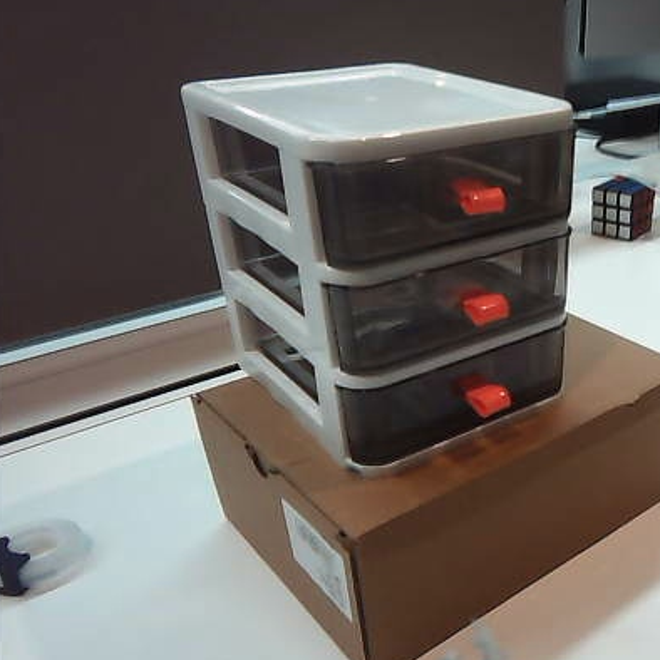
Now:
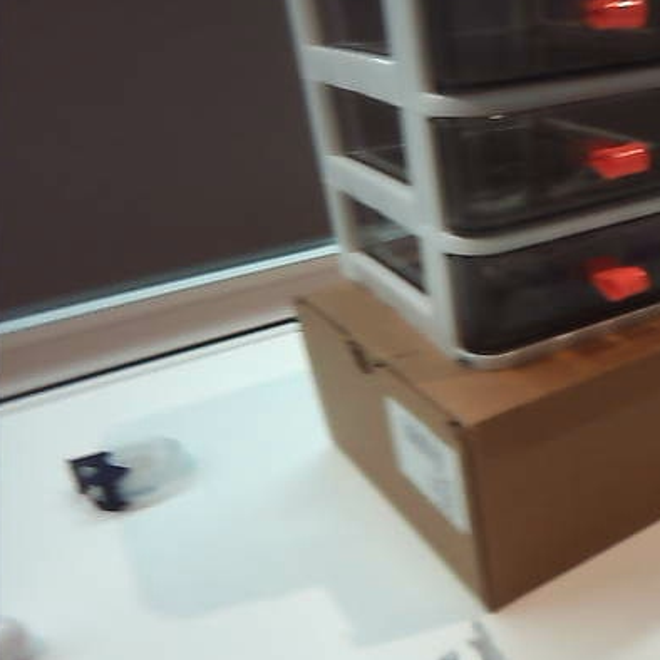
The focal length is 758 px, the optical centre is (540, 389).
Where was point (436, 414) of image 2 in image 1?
[326, 524]
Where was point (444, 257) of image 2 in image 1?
[336, 388]
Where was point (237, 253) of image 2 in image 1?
[124, 308]
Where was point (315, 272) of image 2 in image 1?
[209, 327]
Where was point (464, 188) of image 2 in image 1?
[353, 337]
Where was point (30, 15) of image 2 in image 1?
out of view
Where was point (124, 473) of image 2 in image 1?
[26, 559]
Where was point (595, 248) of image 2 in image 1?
[467, 372]
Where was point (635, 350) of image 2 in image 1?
[501, 457]
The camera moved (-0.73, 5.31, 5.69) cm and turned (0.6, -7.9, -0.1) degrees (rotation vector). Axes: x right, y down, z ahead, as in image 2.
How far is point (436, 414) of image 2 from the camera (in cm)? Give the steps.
In image 1: (326, 524)
Lens distortion: small
Corrected for the turn = (326, 524) rotated by (-0.6, 7.9, 0.1) degrees = (435, 528)
Shift in y = 528 - 414 = 114 px
Pixels from centre = 528 - 389 = 139 px
Depth = (focal length * move down - pixels from centre * move ahead) / shift = (758 * 5.31 - 139 * 5.69) / 114 = (4024.98 - 790.91) / 114 = 3234.07 / 114 = 28.4 cm
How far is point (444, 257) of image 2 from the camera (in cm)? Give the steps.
In image 1: (336, 388)
Lens distortion: small
Corrected for the turn = (336, 388) rotated by (-0.6, 7.9, 0.1) degrees = (445, 396)
Shift in y = 396 - 257 = 139 px
Pixels from centre = 396 - 389 = 7 px
Depth = (focal length * move down - pixels from centre * move ahead) / shift = (758 * 5.31 - 7 * 5.69) / 139 = (4024.98 - 39.83) / 139 = 3985.15 / 139 = 28.7 cm
